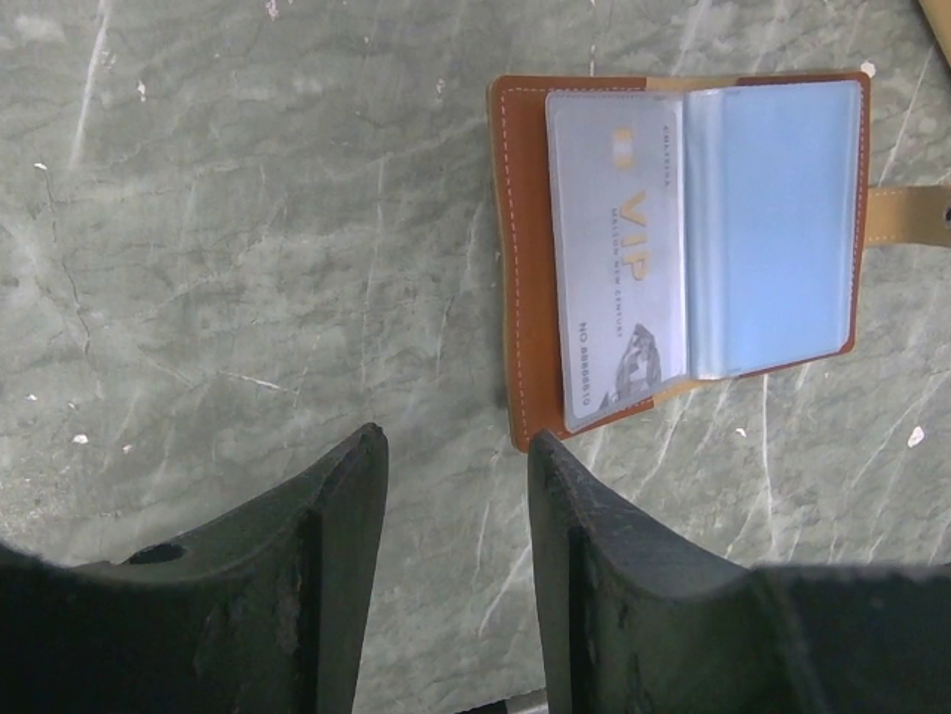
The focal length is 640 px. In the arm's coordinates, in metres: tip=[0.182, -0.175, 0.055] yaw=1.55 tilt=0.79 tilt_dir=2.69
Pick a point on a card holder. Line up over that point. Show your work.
Card holder: pixel (761, 152)
Going straight down, the gripper lands at: (398, 390)
Offset right in the image ≈ 0.118 m
Offset up in the image ≈ 0.073 m
Image right, in the arm's axes = (cos(yaw), sin(yaw)) = (cos(1.55), sin(1.55)) = (0.021, 1.000)
Image up, in the arm's axes = (-sin(yaw), cos(yaw)) = (-1.000, 0.021)
Move = offset right * image right + offset up * image up = 0.118 * (0.021, 1.000) + 0.073 * (-1.000, 0.021) = (-0.071, 0.120) m
New position = tip + move = (0.182, -0.175) + (-0.071, 0.120) = (0.111, -0.055) m
Distance to move = sqrt((-0.071)^2 + 0.120^2) = 0.139 m
Lined up before moving (within 0.02 m)? 0.139 >= 0.02, so no
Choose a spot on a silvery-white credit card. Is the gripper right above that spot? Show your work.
Silvery-white credit card: pixel (612, 130)
Going straight down, the gripper lands at: (398, 390)
Offset right in the image ≈ 0.056 m
Offset up in the image ≈ 0.075 m
Image right, in the arm's axes = (cos(yaw), sin(yaw)) = (cos(1.55), sin(1.55)) = (0.021, 1.000)
Image up, in the arm's axes = (-sin(yaw), cos(yaw)) = (-1.000, 0.021)
Move = offset right * image right + offset up * image up = 0.056 * (0.021, 1.000) + 0.075 * (-1.000, 0.021) = (-0.074, 0.058) m
New position = tip + move = (0.182, -0.175) + (-0.074, 0.058) = (0.108, -0.117) m
Distance to move = sqrt((-0.074)^2 + 0.058^2) = 0.094 m
Lined up (within 0.02 m)? 0.094 >= 0.02, so no
